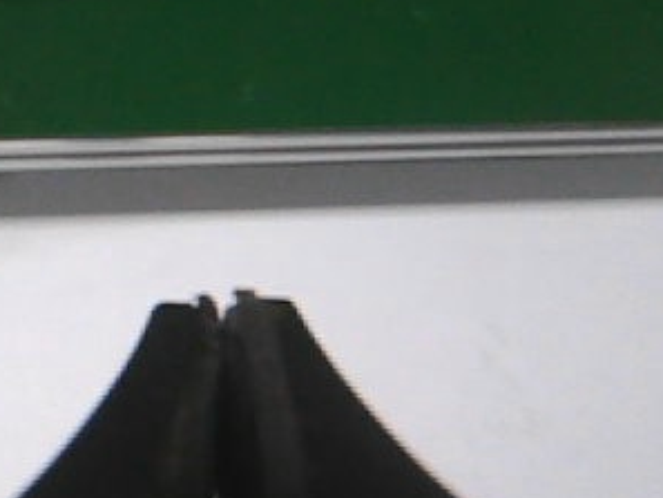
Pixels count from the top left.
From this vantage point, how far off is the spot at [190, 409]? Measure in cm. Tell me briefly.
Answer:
Depth: 9.8 cm.
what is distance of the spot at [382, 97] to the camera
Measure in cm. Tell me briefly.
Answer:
About 31.9 cm.
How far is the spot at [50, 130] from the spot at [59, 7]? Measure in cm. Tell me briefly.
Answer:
Around 3.9 cm.
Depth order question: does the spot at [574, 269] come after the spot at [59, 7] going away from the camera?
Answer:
yes
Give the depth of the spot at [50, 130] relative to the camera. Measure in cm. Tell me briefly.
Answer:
Maybe 29.7 cm.
